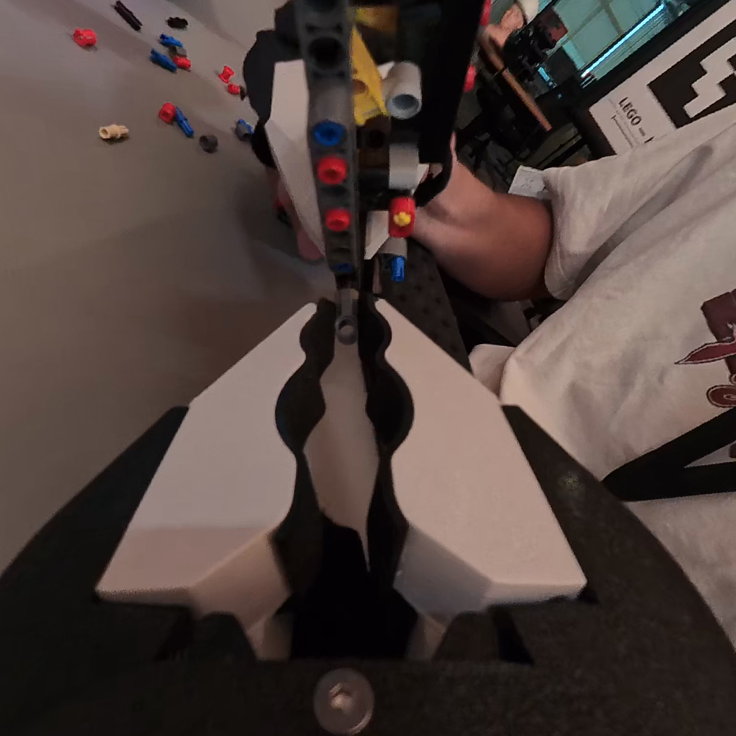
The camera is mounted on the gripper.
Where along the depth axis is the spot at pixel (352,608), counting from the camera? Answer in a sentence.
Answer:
Judging by eye, the spot at pixel (352,608) is 19.0 centimeters from the camera.
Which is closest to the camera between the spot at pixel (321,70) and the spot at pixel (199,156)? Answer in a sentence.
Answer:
Of the spot at pixel (321,70) and the spot at pixel (199,156), nearest the camera position is the spot at pixel (321,70).
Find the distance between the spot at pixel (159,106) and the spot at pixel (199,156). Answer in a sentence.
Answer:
The distance of the spot at pixel (159,106) from the spot at pixel (199,156) is about 3.4 centimeters.
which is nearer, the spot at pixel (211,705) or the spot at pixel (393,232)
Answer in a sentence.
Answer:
Between the spot at pixel (211,705) and the spot at pixel (393,232), the lens is nearest to the spot at pixel (211,705).
